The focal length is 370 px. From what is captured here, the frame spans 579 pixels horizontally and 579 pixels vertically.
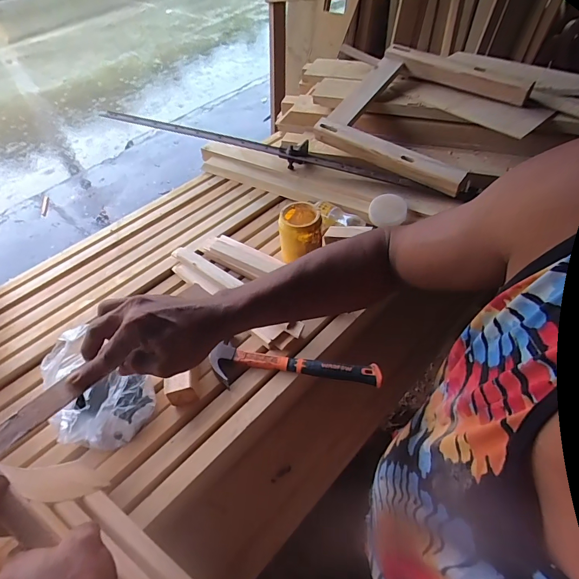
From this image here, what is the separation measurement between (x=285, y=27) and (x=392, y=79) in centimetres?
119.2

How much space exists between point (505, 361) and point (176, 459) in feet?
1.744

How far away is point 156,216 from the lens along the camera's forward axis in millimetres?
1020

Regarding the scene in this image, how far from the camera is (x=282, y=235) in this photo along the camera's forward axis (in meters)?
0.765

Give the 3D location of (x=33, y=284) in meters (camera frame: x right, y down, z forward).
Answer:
(-0.619, -0.011, 0.885)

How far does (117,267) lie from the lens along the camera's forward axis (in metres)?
0.907

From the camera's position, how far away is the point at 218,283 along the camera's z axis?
2.623 ft

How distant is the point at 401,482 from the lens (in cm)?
39.7

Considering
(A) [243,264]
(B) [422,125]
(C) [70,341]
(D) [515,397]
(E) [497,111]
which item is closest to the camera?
(D) [515,397]

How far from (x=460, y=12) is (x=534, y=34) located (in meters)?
0.425

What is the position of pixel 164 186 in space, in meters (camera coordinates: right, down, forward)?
(-0.936, -0.766, 2.733)

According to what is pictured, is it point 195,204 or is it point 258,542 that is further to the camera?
point 195,204

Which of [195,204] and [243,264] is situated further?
[195,204]

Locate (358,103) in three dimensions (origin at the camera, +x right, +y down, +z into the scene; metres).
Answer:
(0.200, -0.540, 1.059)

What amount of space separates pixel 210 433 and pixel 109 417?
171 mm

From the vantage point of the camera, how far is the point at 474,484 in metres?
0.284

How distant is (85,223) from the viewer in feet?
8.466

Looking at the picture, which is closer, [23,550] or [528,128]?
[23,550]

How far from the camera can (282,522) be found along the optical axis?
2.129 ft

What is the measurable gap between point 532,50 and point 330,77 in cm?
129.5

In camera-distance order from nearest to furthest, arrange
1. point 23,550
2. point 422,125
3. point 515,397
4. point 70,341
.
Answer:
point 515,397 → point 23,550 → point 70,341 → point 422,125

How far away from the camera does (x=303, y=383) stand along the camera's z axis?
0.778 metres

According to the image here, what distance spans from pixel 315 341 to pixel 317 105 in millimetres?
795
